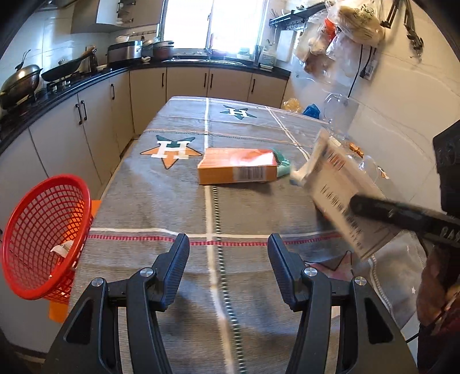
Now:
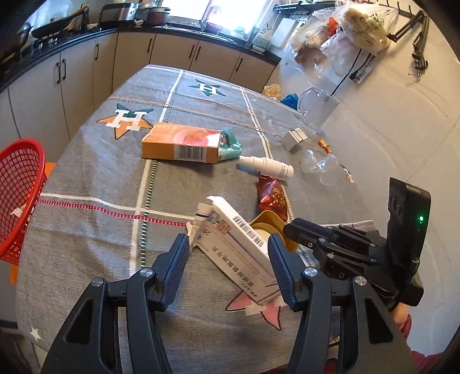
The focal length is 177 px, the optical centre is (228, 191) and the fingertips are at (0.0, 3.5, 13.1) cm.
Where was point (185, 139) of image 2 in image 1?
[242, 161]
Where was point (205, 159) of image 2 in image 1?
[266, 178]
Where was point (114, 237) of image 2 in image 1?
[188, 266]
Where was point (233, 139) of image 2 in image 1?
[281, 156]
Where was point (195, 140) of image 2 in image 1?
[251, 161]
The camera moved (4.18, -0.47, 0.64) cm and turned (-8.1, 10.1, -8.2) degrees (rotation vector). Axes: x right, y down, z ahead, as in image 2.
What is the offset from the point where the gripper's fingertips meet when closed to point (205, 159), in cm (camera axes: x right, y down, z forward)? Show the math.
Match in image 1: (266, 178)
Lens distortion: small
Without the rotation = (266, 178) rotated by (8.1, -10.1, 8.2) degrees = (238, 156)
Shift in x = 238 − 205 = 33 px
Pixels from centre = 238 − 228 = 10 px
Depth = (focal length × move right − pixels from centre × move ahead) / shift = (177 × 4.18 − 10 × 0.64) / 33 = (739.86 − 6.4) / 33 = 733.46 / 33 = 22.2 cm
Right of the camera = (x − centre x) × depth / focal length = (205 − 228) × 22.2 / 177 = -2.9 cm
Down from the camera = (y − centre y) × depth / focal length = (159 − 191) × 22.2 / 177 = -4.0 cm
Offset = (right, down, depth) − fingertips = (-2.9, -4.0, 22.2) − (0.0, 3.5, 13.1) = (-2.9, -7.5, 9.1) cm
Between the fingers? no
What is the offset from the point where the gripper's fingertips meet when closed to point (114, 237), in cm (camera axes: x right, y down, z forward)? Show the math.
Match in image 1: (188, 266)
Lens distortion: too large to triangulate
Depth by eye ≈ 14.4 cm
Right of the camera ≈ -11.4 cm
Down from the camera ≈ 4.6 cm
Offset = (right, down, depth) − fingertips = (-11.4, 4.6, 14.4) − (0.0, 3.5, 13.1) = (-11.4, 1.1, 1.3) cm
Between the fingers? no
